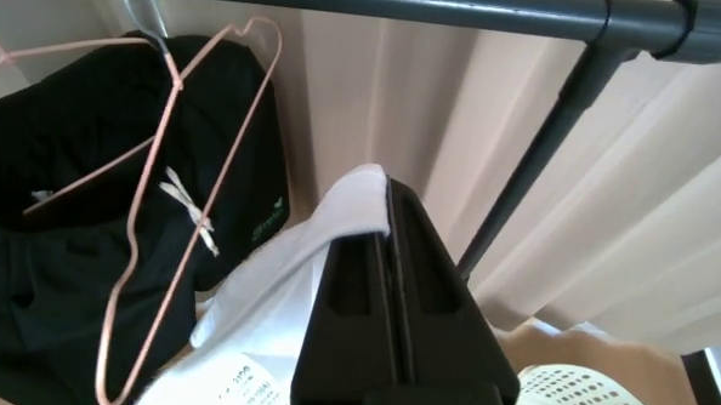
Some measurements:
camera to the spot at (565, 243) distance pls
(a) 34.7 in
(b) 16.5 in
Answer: a
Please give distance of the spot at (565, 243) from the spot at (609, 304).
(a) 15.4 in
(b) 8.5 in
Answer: a
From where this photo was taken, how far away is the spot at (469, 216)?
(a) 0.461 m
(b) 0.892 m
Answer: b
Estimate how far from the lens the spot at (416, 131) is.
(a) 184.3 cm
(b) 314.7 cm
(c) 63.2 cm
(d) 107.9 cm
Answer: c
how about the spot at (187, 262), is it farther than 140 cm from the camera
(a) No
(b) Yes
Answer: a
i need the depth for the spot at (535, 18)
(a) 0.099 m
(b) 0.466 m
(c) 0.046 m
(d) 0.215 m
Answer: d
